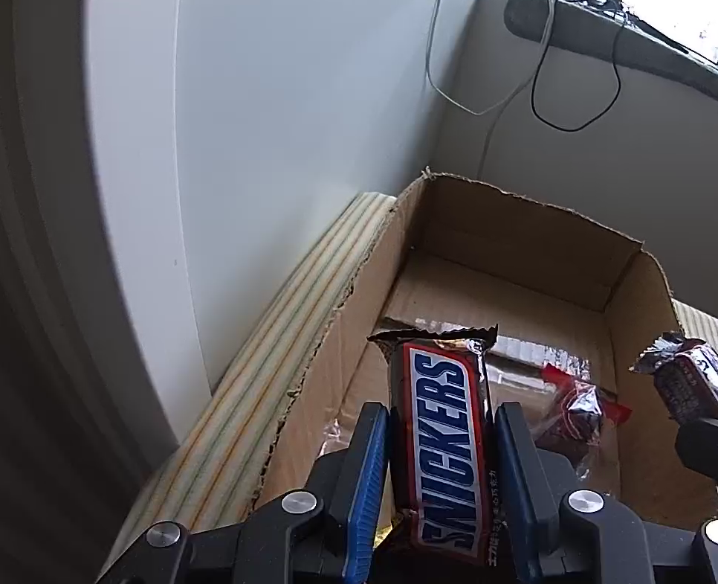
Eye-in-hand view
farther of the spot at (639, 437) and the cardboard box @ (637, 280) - The cardboard box @ (637, 280).
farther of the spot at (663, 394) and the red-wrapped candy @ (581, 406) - The red-wrapped candy @ (581, 406).
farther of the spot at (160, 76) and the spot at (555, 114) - The spot at (555, 114).
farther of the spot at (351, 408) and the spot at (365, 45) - The spot at (365, 45).
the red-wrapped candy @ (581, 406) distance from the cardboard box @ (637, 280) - 5 inches.
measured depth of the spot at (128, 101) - 4 inches.
